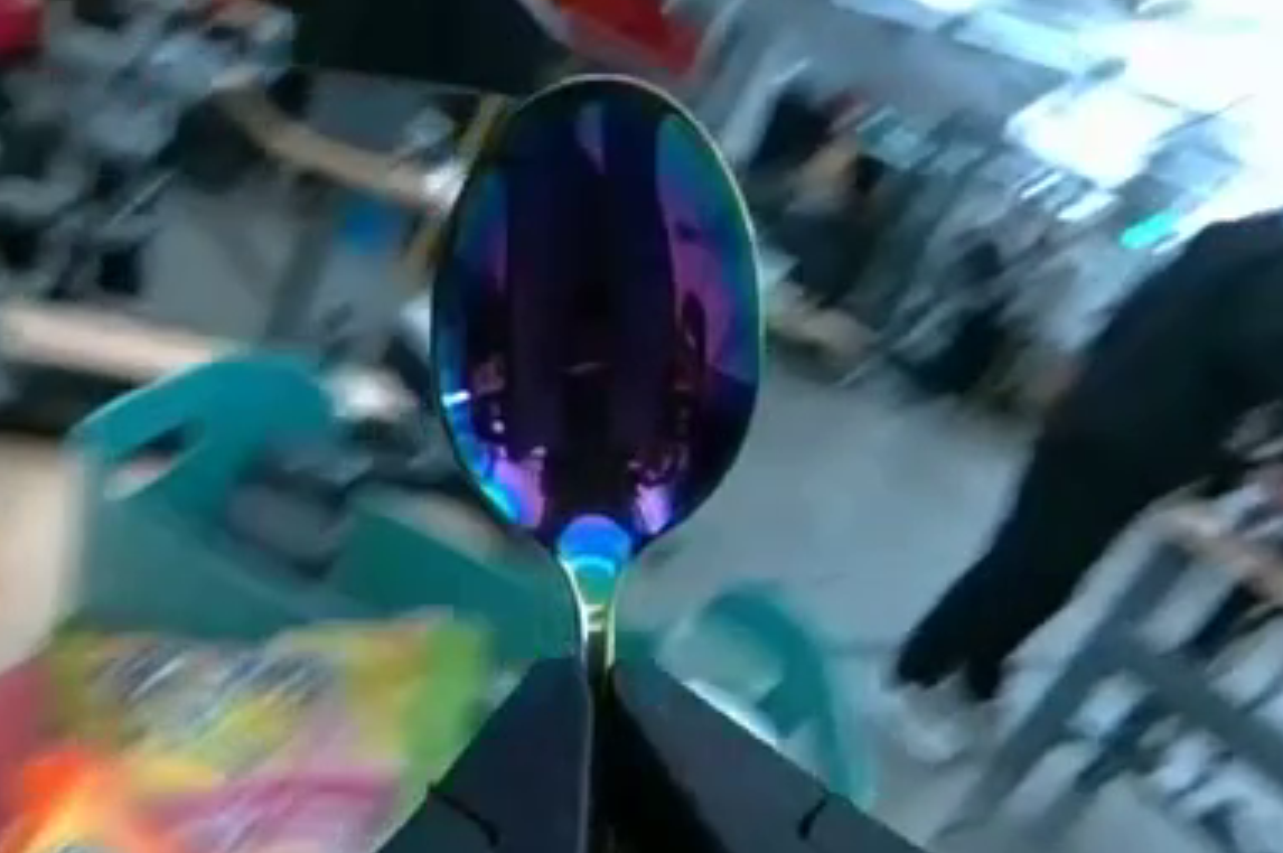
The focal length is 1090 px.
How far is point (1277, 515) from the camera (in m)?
2.410
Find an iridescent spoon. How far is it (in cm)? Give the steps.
Pixel: (596, 327)
Opposite edges: (438, 392), (754, 392)
Size in the image = 754 - 438 = 316 px
True size ≈ 3.3 cm
Distance from the camera = focal length · true size / size in the image = 1090 · 3.3 / 316 = 11.4 cm
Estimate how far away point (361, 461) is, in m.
0.432
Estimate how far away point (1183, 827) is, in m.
2.552
